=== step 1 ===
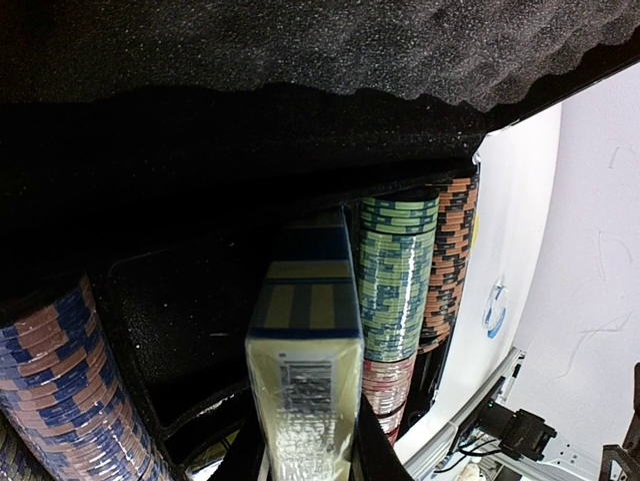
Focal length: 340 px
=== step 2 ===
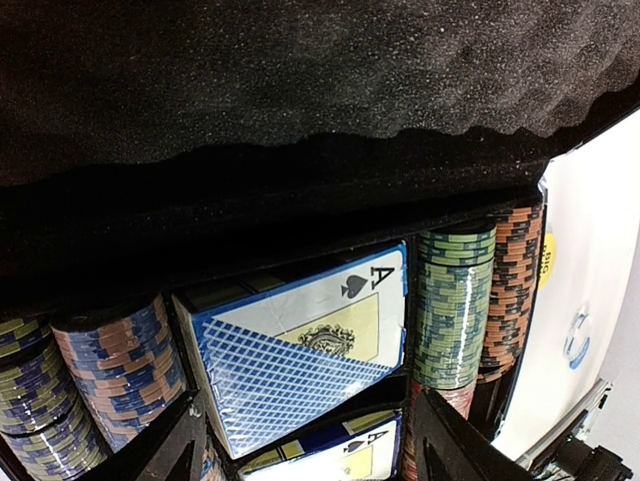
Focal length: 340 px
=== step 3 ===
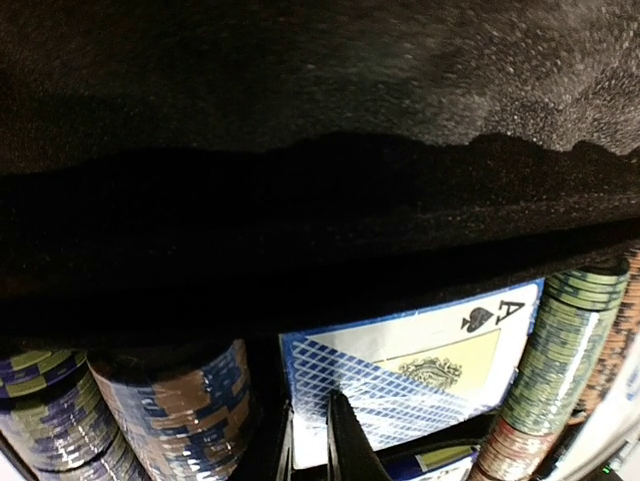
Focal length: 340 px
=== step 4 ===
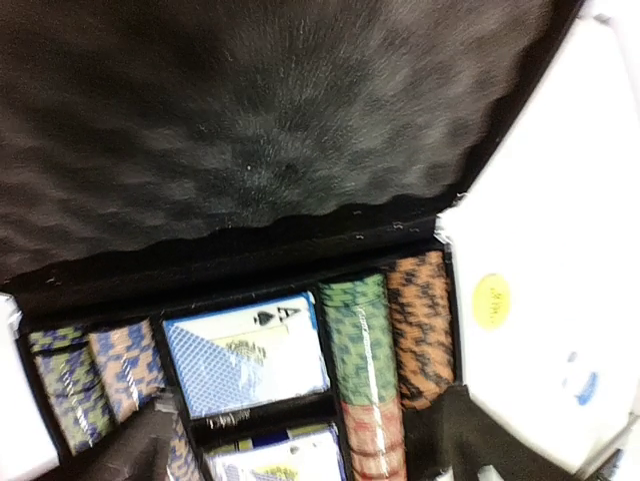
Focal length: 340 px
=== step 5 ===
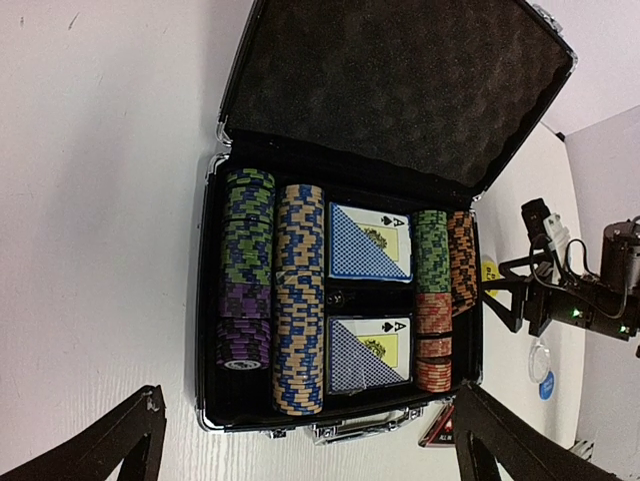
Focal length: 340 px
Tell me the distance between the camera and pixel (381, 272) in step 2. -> roughly 13.3 centimetres
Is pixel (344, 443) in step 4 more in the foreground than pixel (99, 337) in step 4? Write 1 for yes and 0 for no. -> 0
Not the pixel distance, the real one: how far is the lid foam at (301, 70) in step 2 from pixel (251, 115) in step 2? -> roughly 1.8 centimetres
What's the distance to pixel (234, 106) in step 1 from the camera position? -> roughly 7.7 centimetres
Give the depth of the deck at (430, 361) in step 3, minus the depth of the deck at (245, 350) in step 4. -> -9.8 centimetres
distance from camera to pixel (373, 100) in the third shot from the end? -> roughly 4.7 centimetres
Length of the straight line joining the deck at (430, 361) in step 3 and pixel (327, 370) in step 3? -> roughly 3.3 centimetres
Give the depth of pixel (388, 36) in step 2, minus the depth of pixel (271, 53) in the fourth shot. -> -3.5 centimetres
